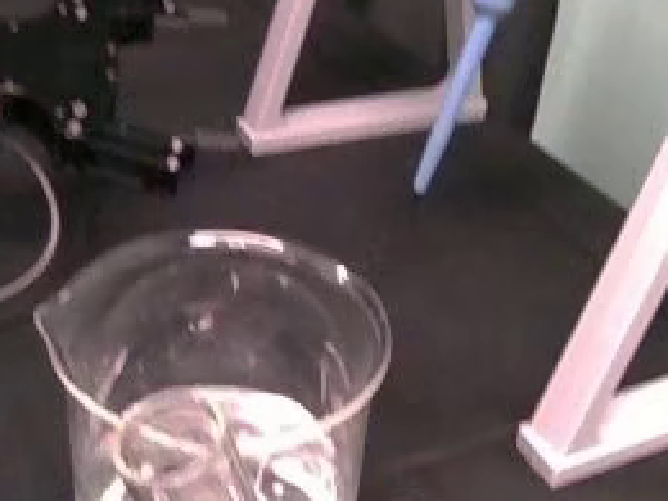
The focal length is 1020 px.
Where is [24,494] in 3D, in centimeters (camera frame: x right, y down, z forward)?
(-11.6, 9.1, 37.1)

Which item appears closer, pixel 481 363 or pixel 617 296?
pixel 617 296

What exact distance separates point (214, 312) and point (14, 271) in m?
0.192

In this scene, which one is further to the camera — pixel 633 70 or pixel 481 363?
pixel 633 70

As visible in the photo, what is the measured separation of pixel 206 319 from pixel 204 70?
391 mm

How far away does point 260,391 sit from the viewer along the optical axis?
1.095ft

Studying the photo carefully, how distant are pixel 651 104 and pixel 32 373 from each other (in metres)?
0.684

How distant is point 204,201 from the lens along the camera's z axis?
0.551 meters

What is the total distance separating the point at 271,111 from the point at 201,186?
0.066 m

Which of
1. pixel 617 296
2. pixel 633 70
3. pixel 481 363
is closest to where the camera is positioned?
pixel 617 296

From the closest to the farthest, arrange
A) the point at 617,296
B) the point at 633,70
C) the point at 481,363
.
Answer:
1. the point at 617,296
2. the point at 481,363
3. the point at 633,70

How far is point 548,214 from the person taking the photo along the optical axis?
57.3cm

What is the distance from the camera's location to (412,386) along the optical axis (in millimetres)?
455

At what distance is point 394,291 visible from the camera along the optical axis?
0.508 metres

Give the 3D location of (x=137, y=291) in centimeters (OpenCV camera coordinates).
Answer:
(-6.0, 1.3, 30.7)

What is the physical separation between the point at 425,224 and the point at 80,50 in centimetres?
21.8

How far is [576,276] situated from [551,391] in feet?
0.459

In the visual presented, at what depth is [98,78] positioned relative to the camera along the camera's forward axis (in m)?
0.417

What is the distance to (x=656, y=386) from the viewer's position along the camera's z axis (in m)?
0.443

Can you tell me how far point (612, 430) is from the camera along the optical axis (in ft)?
1.371

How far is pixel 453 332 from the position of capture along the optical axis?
48.8 cm

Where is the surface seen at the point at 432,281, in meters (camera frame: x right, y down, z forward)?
(0.049, 0.016, 0.518)
